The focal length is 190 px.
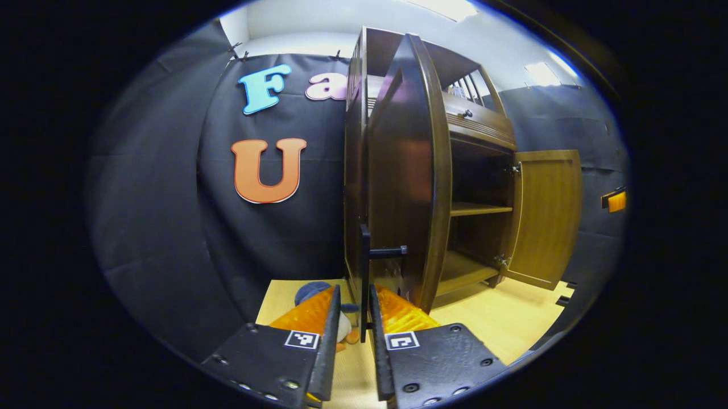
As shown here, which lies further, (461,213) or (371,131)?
(461,213)

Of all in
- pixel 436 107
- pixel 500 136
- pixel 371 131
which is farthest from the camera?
pixel 500 136

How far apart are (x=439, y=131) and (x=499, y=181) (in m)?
0.576

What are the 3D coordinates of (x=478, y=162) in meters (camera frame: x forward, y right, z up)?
(0.600, 0.462, 0.204)

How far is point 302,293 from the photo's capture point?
281 millimetres

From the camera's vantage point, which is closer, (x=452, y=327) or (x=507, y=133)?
(x=452, y=327)

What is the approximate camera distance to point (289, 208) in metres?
0.651

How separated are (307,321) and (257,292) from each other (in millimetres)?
792

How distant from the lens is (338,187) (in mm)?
704

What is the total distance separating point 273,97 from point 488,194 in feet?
3.237

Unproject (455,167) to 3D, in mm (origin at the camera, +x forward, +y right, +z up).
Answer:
(742, 429, 212)

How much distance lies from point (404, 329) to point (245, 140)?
2.580ft

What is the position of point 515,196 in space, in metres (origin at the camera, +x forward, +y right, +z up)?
(0.437, 0.498, 0.042)

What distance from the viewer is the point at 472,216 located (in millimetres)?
666

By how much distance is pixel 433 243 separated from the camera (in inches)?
4.92

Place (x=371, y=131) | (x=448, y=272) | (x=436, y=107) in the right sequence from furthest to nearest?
1. (x=448, y=272)
2. (x=371, y=131)
3. (x=436, y=107)

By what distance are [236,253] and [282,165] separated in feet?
1.476

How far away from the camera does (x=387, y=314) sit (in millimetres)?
91

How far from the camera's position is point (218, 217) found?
549mm

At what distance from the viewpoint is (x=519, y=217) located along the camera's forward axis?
423 mm

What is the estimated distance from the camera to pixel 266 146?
0.603 metres

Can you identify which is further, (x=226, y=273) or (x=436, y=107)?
(x=226, y=273)

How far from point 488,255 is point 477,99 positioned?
733 millimetres
